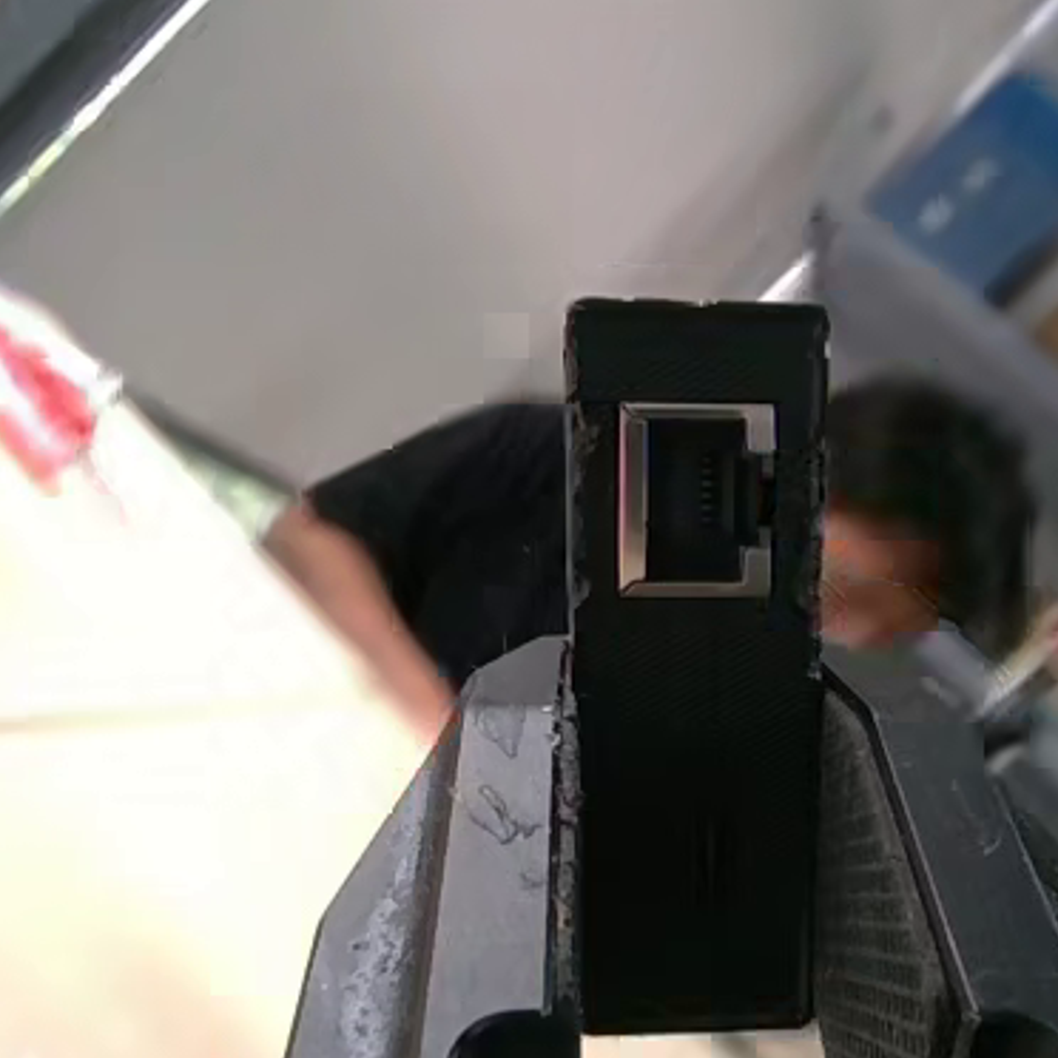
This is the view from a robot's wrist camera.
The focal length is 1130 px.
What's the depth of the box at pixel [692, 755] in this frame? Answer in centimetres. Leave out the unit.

8.8

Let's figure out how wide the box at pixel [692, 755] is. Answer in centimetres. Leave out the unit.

1.9

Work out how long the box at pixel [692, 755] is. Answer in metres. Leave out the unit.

0.058

